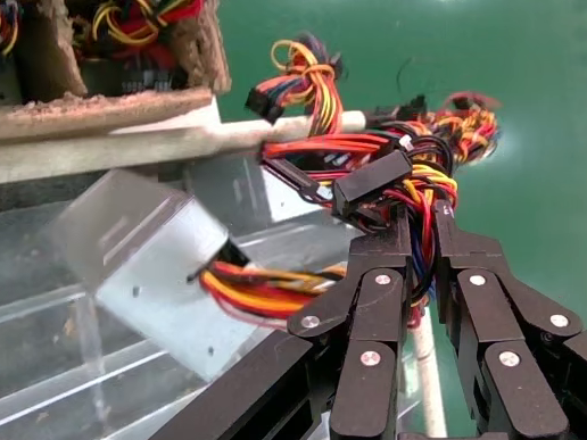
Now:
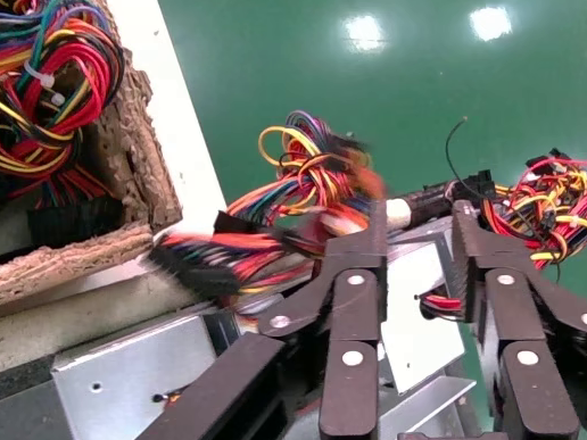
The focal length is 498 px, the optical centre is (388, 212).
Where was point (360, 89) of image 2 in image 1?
[323, 26]
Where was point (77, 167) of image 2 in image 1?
[158, 45]
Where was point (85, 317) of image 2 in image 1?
[152, 146]
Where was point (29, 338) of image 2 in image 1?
[120, 151]
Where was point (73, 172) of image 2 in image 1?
[156, 47]
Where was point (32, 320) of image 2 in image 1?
[122, 140]
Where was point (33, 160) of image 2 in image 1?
[134, 35]
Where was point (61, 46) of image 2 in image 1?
out of view
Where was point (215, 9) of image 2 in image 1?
out of view
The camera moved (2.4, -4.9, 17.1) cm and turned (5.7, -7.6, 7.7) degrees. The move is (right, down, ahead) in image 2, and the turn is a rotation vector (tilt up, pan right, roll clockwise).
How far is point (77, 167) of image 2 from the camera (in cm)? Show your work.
Match in image 1: (158, 45)
Lens distortion: small
Without the rotation = (158, 45) rotated by (-5.7, 7.6, -7.7) degrees = (223, 131)
Shift in x = 223 - 77 = 146 px
Pixels from centre = 223 - 388 = -165 px
Depth = (focal length · move right - pixels from centre · move ahead) / shift = (498 · 2.4 - (-165) · 17.1) / 146 = (1195.2 - (-2821.5)) / 146 = 4016.7 / 146 = 27.5 cm
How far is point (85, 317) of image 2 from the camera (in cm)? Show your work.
Match in image 1: (152, 146)
Lens distortion: small
Without the rotation = (152, 146) rotated by (-5.7, 7.6, -7.7) degrees = (226, 224)
Shift in x = 226 - 85 = 141 px
Pixels from centre = 226 - 388 = -162 px
Depth = (focal length · move right - pixels from centre · move ahead) / shift = (498 · 2.4 - (-162) · 17.1) / 141 = (1195.2 - (-2770.2)) / 141 = 3965.4 / 141 = 28.1 cm
